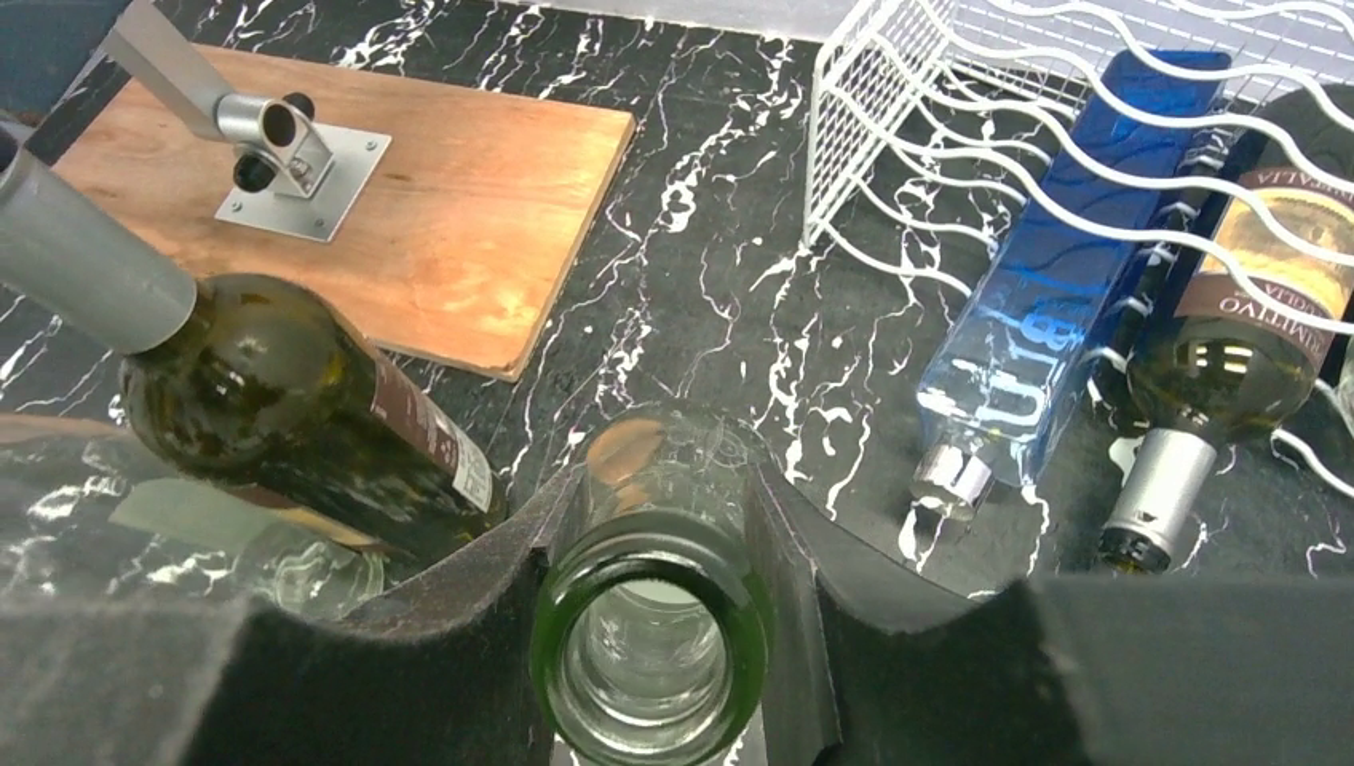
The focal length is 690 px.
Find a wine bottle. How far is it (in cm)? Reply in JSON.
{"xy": [270, 406], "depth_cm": 21.6}
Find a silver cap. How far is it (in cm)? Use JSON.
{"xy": [952, 477], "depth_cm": 31.8}
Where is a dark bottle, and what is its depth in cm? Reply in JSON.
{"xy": [1225, 363], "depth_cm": 32.1}
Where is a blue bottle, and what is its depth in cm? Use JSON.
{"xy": [1003, 379], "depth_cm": 33.5}
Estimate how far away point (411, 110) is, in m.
0.527
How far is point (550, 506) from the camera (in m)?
0.115
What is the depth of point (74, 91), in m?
0.595
